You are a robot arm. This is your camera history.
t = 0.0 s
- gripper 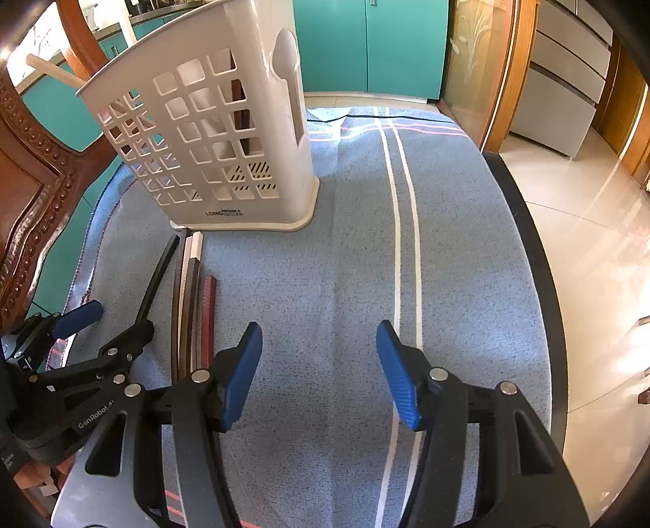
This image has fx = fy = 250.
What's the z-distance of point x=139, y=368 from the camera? 129 mm.
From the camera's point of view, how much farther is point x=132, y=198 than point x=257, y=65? 130 mm.
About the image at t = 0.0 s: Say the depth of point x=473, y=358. 110 mm.
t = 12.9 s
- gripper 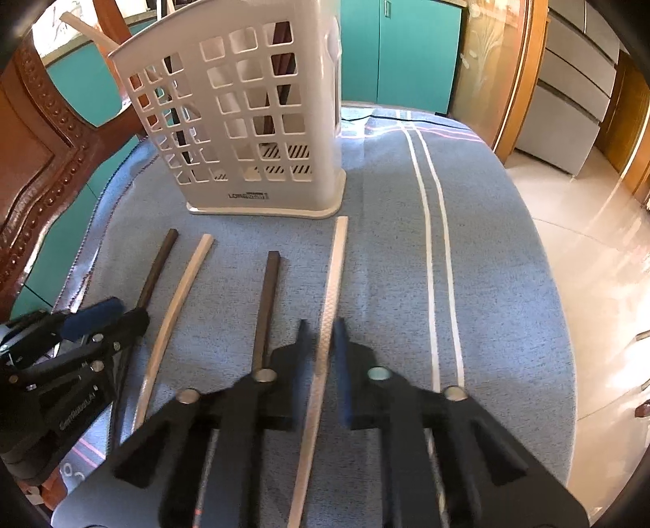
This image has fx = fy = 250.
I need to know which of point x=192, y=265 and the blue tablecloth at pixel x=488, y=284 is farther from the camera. Point x=192, y=265.
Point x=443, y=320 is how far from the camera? 119 mm.
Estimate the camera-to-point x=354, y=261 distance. 146 mm.
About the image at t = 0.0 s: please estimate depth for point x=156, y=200 163 mm.
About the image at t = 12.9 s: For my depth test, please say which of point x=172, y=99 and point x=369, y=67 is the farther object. Point x=369, y=67.
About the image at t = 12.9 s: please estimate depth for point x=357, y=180 183 mm.
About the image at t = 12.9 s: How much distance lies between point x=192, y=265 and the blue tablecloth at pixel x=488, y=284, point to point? 186 mm.
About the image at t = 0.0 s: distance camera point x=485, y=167 176 mm.
